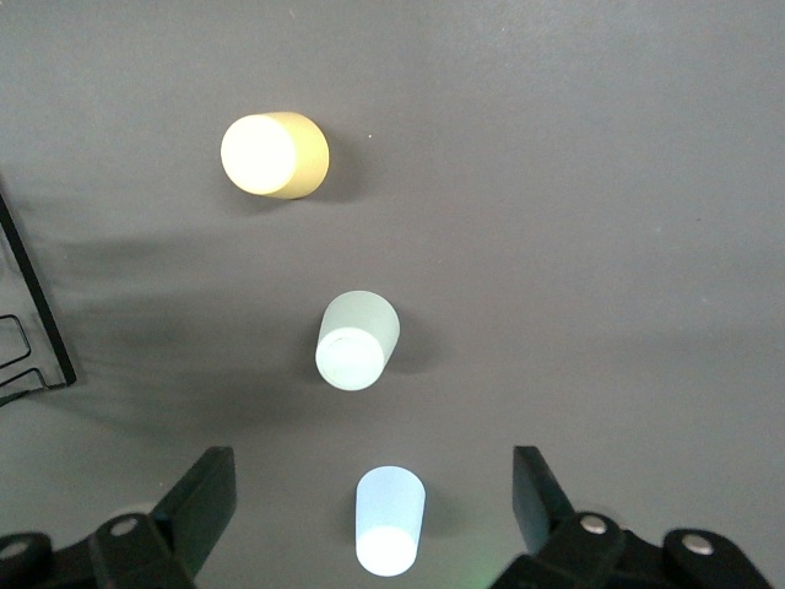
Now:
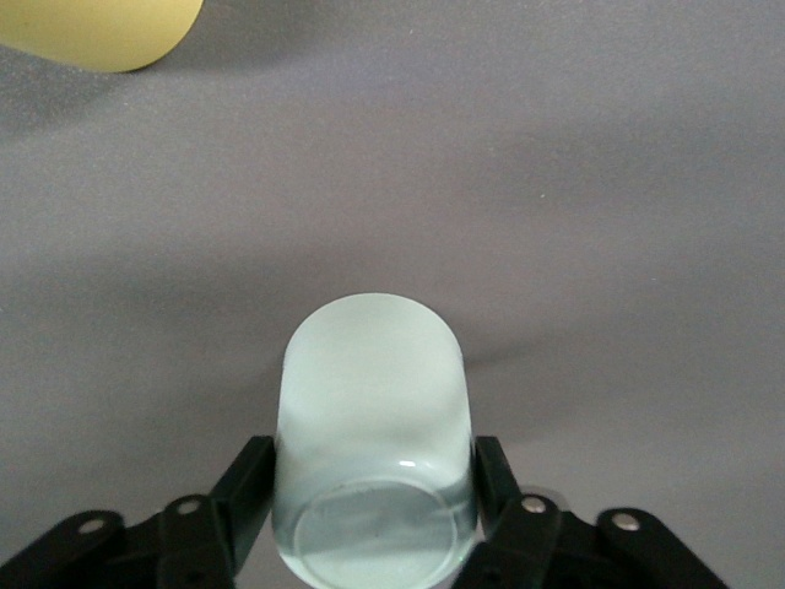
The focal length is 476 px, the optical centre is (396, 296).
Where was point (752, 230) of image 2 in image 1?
[529, 286]
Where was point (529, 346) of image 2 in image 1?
[431, 325]
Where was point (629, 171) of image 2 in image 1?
[474, 255]
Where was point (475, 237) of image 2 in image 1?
[410, 274]
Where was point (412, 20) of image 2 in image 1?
[392, 193]
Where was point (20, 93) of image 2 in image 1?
[251, 202]
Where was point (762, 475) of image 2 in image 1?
[548, 411]
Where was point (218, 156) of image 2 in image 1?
[315, 231]
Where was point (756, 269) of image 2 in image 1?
[532, 304]
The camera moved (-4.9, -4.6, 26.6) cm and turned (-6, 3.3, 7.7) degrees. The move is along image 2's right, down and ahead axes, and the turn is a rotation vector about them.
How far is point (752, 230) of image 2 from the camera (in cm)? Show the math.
In image 1: (529, 286)
Lens distortion: small
With the camera's turn undone = (529, 286) rotated by (6, -3.3, -7.7) degrees = (495, 221)
Shift in x = 495 - 752 = -257 px
Pixels from centre = 495 - 396 = 99 px
Depth = (focal length * move right - pixels from centre * move ahead) / shift = (476 * (-4.9) - 99 * 26.6) / (-257) = (-2332.4 - 2633.4) / (-257) = -4965.8 / (-257) = 19.3 cm
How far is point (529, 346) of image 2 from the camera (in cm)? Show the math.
In image 1: (431, 325)
Lens distortion: small
With the camera's turn undone = (431, 325) rotated by (6, -3.3, -7.7) degrees = (404, 272)
Shift in x = 404 - 529 = -125 px
Pixels from centre = 404 - 396 = 8 px
Depth = (focal length * move right - pixels from centre * move ahead) / shift = (476 * (-4.9) - 8 * 26.6) / (-125) = (-2332.4 - 212.8) / (-125) = -2545.2 / (-125) = 20.4 cm
